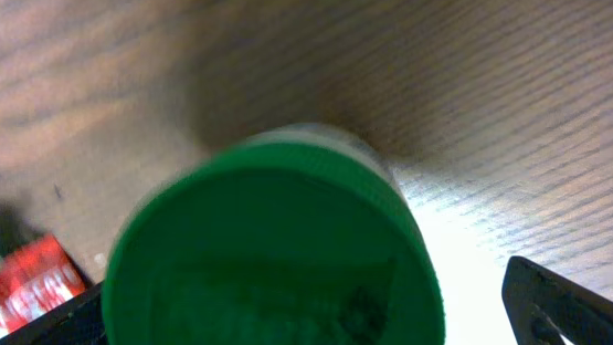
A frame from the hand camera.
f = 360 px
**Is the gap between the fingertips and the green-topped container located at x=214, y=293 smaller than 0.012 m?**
No.

